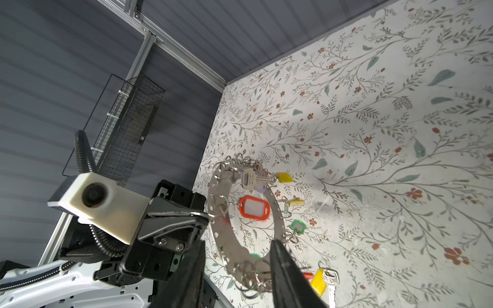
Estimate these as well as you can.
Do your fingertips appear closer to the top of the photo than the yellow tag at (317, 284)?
Yes.

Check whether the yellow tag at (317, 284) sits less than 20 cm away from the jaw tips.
No.

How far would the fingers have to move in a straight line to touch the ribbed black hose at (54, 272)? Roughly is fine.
Roughly 39 cm.

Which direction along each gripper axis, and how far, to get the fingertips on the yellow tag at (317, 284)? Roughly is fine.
14 cm right / 25 cm down / 11 cm forward.

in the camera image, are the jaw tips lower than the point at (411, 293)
No.

